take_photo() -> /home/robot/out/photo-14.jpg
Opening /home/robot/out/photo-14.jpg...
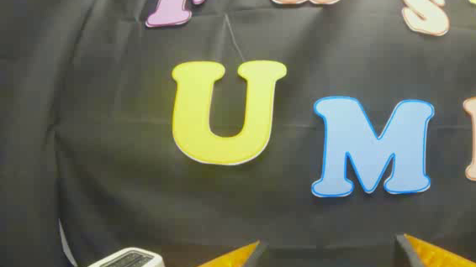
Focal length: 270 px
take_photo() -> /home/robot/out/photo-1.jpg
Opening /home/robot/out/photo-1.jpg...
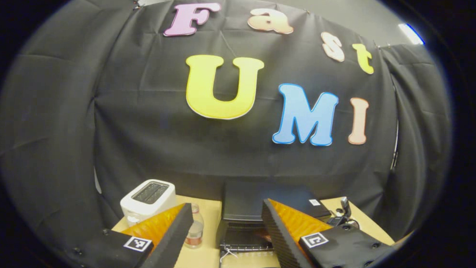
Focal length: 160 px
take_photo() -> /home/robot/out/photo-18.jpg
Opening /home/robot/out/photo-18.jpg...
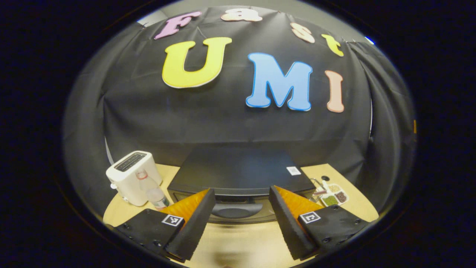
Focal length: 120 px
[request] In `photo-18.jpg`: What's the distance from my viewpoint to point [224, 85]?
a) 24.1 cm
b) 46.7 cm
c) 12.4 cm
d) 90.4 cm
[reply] b) 46.7 cm
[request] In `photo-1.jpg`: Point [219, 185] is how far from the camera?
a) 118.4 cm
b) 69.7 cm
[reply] b) 69.7 cm
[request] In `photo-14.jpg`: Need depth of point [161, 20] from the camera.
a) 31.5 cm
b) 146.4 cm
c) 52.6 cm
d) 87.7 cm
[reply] d) 87.7 cm
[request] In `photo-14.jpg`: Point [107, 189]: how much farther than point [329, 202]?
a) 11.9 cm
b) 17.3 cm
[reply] b) 17.3 cm
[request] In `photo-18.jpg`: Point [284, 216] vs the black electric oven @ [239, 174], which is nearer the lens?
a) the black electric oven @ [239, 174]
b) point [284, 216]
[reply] b) point [284, 216]
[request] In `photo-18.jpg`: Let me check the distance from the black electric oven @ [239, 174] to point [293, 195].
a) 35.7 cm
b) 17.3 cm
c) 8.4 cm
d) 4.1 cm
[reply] b) 17.3 cm
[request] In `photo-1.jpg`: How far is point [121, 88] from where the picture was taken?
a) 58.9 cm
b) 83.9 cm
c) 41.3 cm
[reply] a) 58.9 cm
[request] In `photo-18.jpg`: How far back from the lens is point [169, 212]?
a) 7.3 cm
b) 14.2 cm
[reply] a) 7.3 cm
